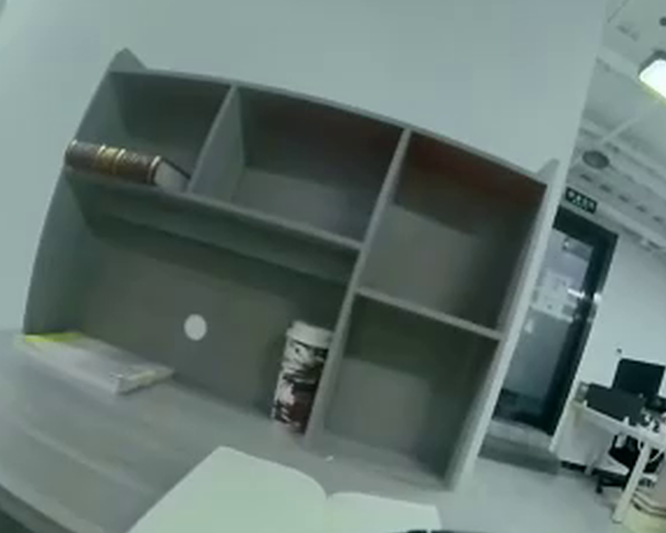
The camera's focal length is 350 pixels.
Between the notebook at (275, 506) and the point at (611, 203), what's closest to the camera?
The notebook at (275, 506).
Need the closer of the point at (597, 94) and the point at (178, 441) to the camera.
The point at (178, 441).
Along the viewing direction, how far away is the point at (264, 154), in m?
0.73m.
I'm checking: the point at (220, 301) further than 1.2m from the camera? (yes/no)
No.
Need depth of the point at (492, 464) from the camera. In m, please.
2.38m.
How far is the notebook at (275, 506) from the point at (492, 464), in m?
2.83m.
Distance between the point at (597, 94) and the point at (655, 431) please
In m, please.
2.49m.
